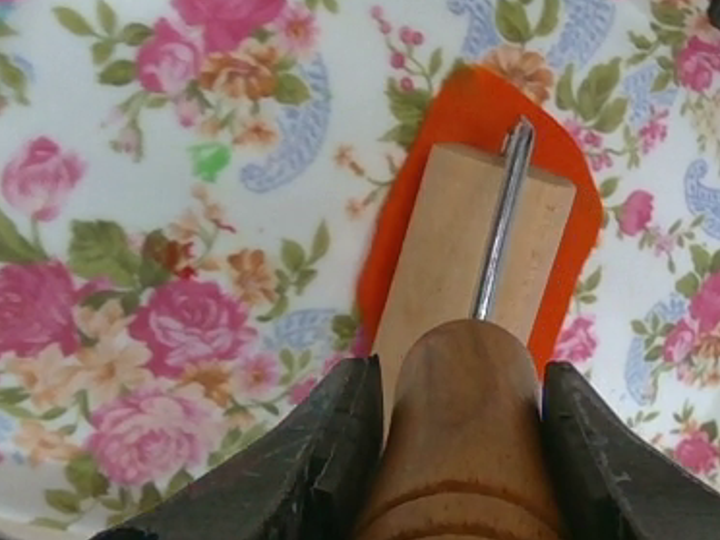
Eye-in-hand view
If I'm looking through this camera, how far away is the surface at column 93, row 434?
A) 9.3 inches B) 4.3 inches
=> A) 9.3 inches
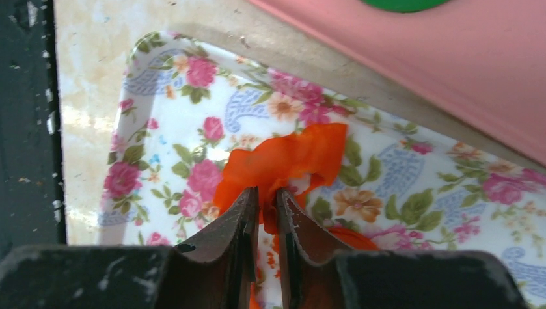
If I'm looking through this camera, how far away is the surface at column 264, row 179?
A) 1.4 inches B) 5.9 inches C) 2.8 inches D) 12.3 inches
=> B) 5.9 inches
